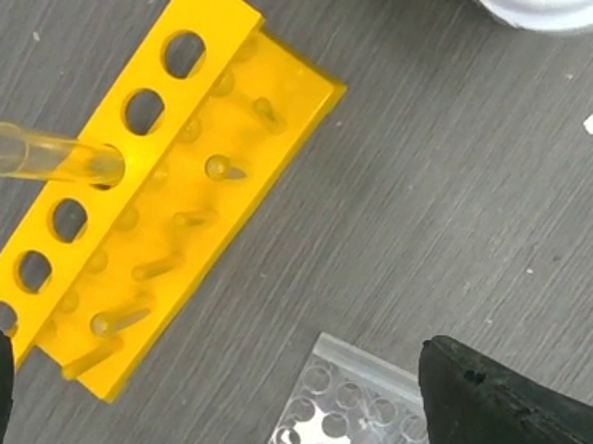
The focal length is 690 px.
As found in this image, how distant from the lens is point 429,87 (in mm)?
391

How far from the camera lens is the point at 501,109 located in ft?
1.271

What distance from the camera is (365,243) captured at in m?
0.398

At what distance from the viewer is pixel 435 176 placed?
0.392 metres

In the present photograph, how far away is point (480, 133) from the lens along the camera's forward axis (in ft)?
1.277

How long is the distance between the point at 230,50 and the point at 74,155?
0.287 ft

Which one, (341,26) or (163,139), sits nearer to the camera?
(163,139)

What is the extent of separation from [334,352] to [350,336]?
1.4 cm

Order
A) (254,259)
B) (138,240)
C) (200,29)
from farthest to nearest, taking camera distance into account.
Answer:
(254,259), (138,240), (200,29)

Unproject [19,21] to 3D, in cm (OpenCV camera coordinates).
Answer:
(-17.1, -12.4, 41.7)

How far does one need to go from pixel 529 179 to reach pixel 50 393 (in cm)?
31.3

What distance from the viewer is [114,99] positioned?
31.8 cm

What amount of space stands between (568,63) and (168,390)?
0.951ft

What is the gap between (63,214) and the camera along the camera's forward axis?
40.4cm

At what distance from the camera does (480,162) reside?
390 mm

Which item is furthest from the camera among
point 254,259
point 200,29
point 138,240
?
point 254,259

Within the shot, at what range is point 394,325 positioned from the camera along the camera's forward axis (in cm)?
39.7

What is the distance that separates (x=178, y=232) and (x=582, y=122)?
0.225m

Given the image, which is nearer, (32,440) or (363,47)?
(363,47)

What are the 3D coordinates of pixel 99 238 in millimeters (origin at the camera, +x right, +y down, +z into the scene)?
(-94, 8, 321)

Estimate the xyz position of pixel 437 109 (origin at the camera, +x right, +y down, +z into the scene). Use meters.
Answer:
(0.075, -0.061, 0.391)

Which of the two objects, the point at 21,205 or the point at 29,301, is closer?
the point at 29,301

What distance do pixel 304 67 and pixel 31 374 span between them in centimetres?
25.5
